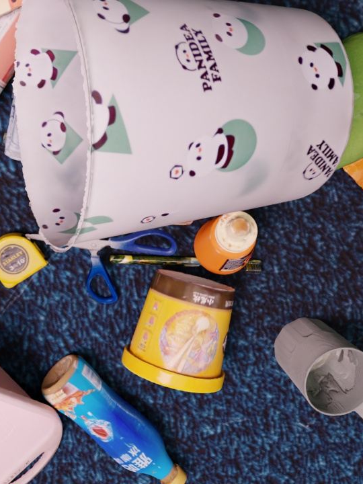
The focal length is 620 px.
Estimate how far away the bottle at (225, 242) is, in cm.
66.0
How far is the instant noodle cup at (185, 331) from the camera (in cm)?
70.6
